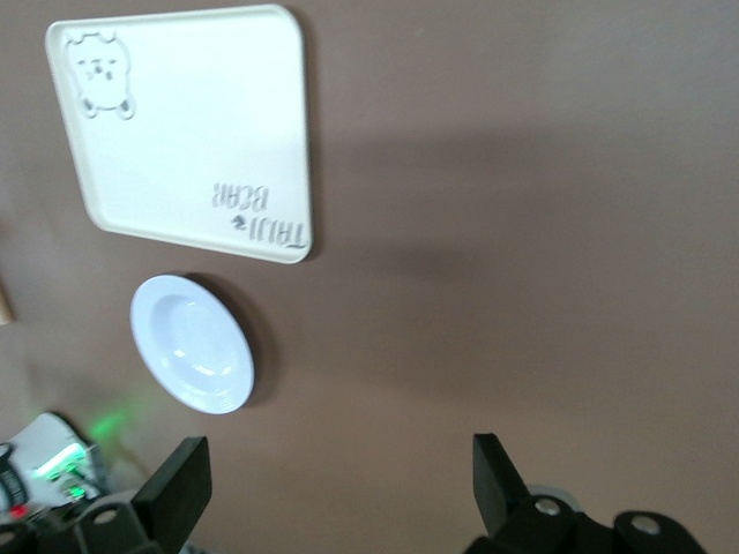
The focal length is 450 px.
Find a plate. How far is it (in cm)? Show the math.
Pixel: (191, 341)
Edge pixels: (152, 278), (231, 410)
Size in the image = √((231 − 152)² + (410 − 278)²) = 154 px
True size ≈ 21.6 cm
Depth = focal length × true size / size in the image = 450 × 21.6 / 154 = 63.1 cm
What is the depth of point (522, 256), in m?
0.419
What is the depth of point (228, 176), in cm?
52.9
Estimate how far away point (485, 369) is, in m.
0.480
